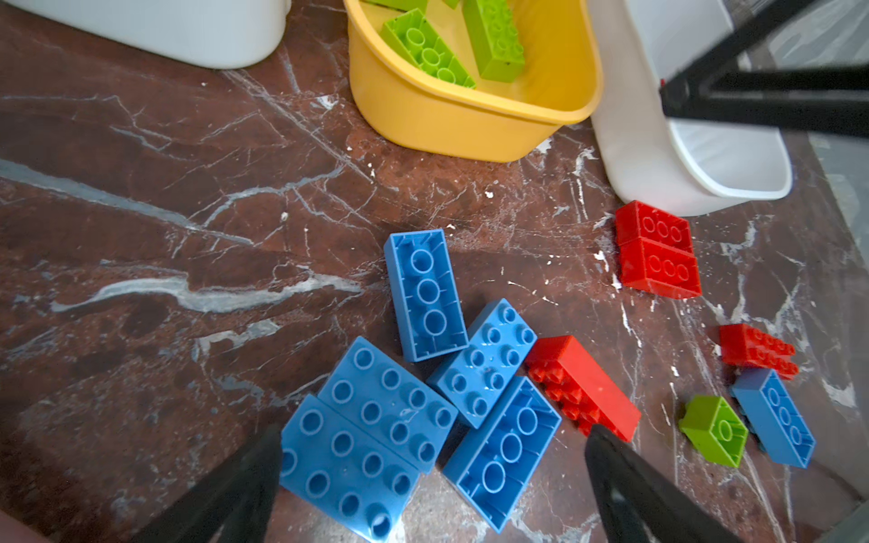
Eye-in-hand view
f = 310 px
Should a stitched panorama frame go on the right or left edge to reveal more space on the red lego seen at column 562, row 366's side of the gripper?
right
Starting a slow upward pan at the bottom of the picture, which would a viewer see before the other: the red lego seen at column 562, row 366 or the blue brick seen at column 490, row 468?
the blue brick
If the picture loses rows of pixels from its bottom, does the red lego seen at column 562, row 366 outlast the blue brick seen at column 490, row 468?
yes
